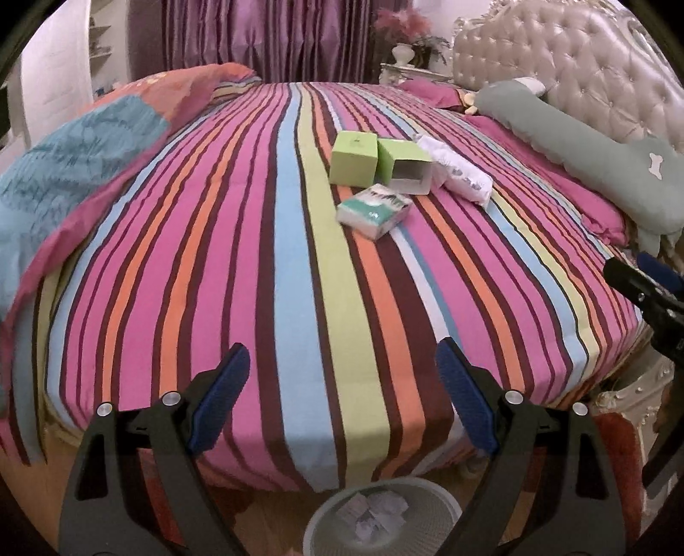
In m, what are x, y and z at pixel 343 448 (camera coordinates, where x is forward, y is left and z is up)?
(0.150, -0.001, -0.114)

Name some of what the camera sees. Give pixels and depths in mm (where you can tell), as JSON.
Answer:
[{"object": "teal-and-white tissue pack", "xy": [375, 211], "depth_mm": 252}, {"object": "open-ended green box", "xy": [406, 167], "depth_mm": 299}, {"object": "closed green box", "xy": [353, 159], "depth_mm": 295}, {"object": "white wastebasket", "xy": [385, 520]}, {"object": "striped bed", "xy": [265, 257], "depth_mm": 230}, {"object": "crumpled white wrapper", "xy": [460, 175], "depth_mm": 303}]

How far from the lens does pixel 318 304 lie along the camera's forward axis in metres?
0.201

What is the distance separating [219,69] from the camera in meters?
0.644

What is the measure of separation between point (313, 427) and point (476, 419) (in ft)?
0.373

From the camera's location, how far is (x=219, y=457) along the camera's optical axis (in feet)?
0.469

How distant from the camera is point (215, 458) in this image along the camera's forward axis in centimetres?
14.3

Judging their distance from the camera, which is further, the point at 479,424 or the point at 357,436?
the point at 357,436

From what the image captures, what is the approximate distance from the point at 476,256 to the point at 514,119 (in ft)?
2.165

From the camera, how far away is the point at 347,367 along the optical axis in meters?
0.174

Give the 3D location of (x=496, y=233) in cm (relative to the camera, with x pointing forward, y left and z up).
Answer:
(28.4, -19.3, 5.5)

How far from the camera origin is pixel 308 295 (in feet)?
0.676

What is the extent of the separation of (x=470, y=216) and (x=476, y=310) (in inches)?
5.92

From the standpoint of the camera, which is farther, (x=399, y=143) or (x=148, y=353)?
(x=399, y=143)

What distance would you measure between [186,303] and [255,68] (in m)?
2.844

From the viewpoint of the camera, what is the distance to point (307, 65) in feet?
6.589

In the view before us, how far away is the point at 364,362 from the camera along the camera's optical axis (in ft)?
0.578

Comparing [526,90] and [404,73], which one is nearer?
[526,90]
